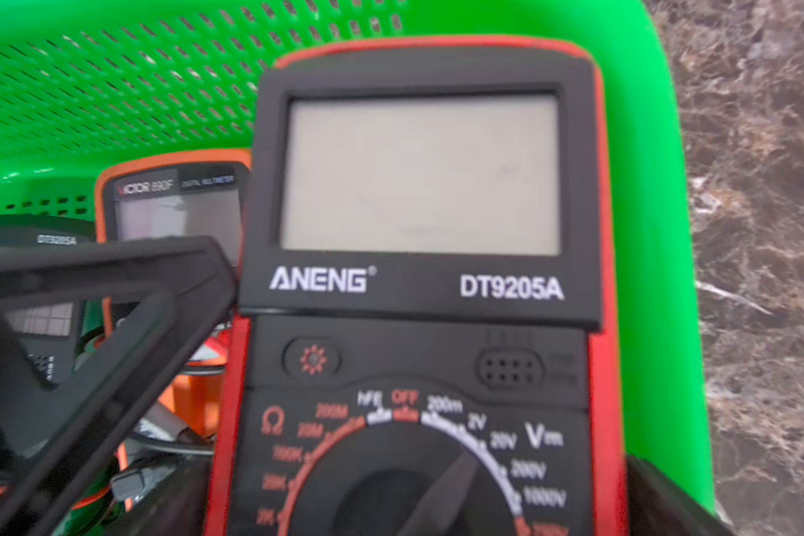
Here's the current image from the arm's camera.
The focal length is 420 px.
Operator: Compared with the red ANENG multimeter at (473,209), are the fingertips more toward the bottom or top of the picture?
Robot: bottom
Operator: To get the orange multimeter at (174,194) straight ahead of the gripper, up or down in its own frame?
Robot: up
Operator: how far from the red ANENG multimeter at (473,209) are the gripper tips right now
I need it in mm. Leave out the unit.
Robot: 60
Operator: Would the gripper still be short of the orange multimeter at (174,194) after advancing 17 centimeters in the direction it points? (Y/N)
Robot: N
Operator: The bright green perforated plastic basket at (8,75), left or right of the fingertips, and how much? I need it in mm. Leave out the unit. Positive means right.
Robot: -156
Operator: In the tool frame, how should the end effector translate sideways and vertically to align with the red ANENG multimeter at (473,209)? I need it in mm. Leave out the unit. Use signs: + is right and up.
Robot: (12, 56)
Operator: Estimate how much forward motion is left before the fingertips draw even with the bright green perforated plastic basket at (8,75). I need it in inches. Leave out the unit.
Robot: 4
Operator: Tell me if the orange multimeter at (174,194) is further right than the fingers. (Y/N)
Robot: N
